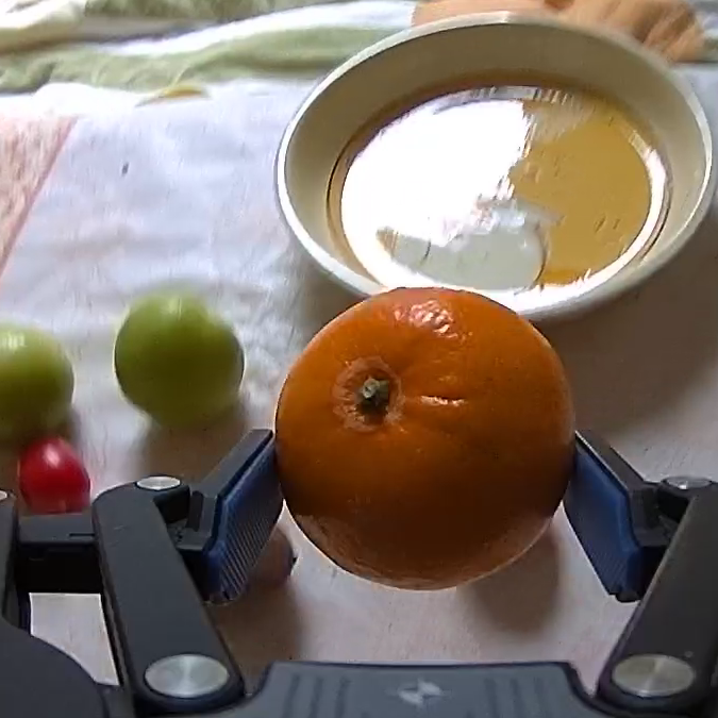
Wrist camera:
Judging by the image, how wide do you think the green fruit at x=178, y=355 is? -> 54 mm
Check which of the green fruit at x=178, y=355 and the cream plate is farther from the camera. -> The cream plate
